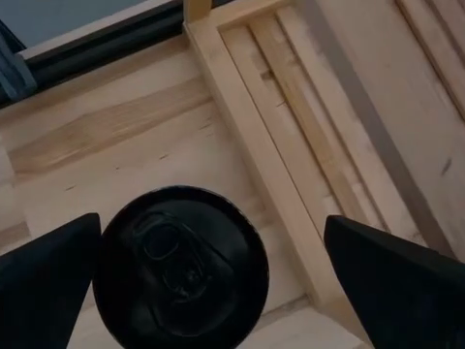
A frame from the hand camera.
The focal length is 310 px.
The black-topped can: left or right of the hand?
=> Left
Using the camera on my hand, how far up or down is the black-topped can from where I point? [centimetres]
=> 0.4 centimeters down
